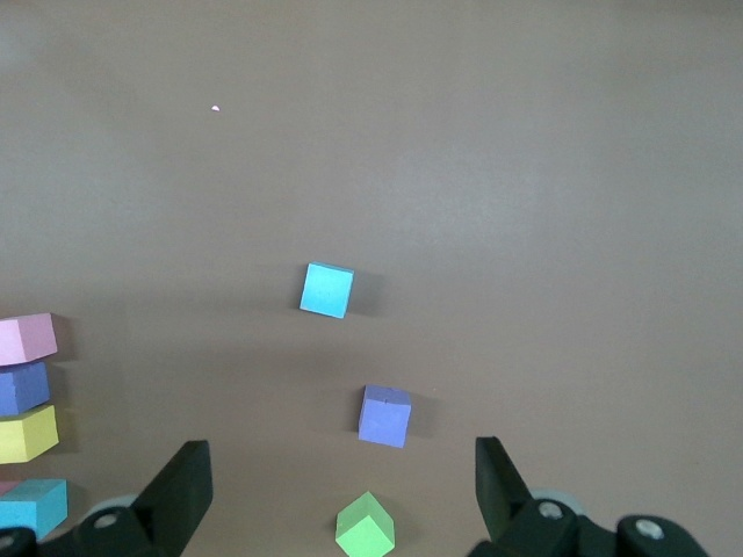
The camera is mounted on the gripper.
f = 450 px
[request] Quick check: width of the purple cube at (384, 414)? Tell me briefly.
[reply] 6.6 cm wide.
[request] What's the camera depth reading for the light blue cube at (326, 289)? Tell me briefly.
[reply] It's 58.1 cm away.
[request] Looking at the light blue cube at (326, 289), how wide is it? Tell me briefly.
[reply] About 6.1 cm across.
[request] Find the distance between the purple cube at (384, 414) and the camera. Tell me briefly.
[reply] I'd say 59.5 cm.
[request] Give me the range from the camera to the green cube at (366, 525). Tell me briefly.
[reply] Depth: 60.9 cm.
